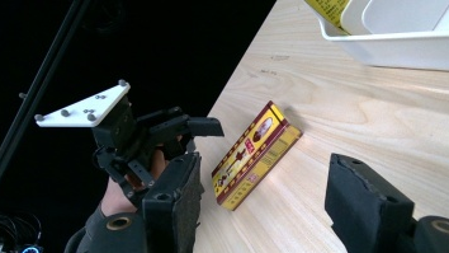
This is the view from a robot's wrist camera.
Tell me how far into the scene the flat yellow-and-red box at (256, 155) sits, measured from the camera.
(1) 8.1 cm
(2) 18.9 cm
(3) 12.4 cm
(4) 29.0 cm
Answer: 4
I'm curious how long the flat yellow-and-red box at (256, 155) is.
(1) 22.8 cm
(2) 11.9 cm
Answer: 2
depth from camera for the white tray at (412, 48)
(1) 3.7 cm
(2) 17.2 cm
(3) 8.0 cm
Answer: 2
